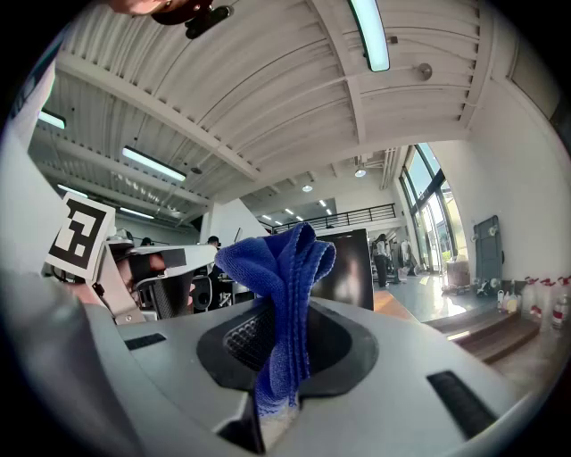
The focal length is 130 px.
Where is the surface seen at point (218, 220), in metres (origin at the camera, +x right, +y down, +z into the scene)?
(-1.910, -0.264, 3.378)

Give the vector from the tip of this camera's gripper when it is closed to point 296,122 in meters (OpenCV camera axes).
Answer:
(0.114, -1.550, 1.482)

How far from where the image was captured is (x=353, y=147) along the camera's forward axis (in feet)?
5.612

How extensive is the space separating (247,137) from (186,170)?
1.546 m

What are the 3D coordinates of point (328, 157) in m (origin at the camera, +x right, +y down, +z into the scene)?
(0.627, -1.141, 1.929)

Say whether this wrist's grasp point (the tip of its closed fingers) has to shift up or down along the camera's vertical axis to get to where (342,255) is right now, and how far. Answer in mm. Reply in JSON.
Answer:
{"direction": "down", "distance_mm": 70}

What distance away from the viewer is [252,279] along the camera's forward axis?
96mm

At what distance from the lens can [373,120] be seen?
1.411 metres

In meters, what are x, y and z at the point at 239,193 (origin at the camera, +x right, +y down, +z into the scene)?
(-1.126, -0.833, 2.906)

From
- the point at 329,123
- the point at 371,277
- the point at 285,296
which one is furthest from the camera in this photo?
the point at 329,123

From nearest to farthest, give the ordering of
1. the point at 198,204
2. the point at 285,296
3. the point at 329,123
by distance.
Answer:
the point at 285,296
the point at 329,123
the point at 198,204

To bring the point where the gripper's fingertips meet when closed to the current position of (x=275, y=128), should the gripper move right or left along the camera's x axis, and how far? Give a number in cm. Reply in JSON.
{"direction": "left", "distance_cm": 19.0}

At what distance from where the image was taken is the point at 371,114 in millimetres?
1339

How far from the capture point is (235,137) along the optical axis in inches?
68.40

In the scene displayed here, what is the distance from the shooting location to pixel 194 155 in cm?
193.9

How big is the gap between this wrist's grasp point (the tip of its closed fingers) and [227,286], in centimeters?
210.8

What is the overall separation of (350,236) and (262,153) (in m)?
2.172

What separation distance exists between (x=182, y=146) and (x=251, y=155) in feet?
3.980

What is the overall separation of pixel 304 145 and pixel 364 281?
218.3 cm

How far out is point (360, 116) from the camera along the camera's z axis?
4.029 ft

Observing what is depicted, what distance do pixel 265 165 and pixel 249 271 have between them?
2705 mm

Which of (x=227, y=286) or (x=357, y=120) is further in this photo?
(x=227, y=286)

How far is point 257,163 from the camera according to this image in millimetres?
2367

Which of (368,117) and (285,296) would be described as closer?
(285,296)

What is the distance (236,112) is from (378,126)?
2013 millimetres

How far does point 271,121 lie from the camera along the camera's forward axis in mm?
1558

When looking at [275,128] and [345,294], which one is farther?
[275,128]
